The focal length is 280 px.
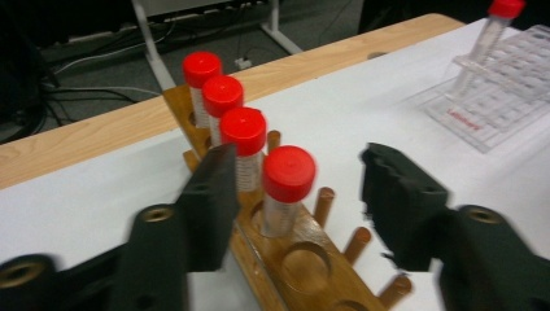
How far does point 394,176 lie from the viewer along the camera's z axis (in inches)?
3.12

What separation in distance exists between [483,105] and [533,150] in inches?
3.02

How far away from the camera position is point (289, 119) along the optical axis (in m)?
0.325

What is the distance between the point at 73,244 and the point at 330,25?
2027 millimetres

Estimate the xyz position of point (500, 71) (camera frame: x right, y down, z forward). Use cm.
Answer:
(22.3, -8.3, 27.7)

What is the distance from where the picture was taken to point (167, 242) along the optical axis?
6.0 centimetres

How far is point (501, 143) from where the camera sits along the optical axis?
306 millimetres

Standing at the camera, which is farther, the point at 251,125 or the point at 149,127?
the point at 149,127

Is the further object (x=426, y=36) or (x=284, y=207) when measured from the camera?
(x=426, y=36)

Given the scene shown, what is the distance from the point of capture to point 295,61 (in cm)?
45.0

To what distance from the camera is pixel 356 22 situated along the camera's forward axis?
1.947m

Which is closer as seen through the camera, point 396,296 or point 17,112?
point 396,296

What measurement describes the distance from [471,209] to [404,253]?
0.021m

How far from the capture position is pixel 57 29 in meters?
1.615

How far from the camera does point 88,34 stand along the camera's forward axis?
1.717 meters

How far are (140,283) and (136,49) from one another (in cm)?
191.7

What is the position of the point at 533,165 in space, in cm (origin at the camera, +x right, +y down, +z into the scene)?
(26.4, 0.9, 28.5)

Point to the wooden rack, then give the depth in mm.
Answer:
(305, 266), 131 mm
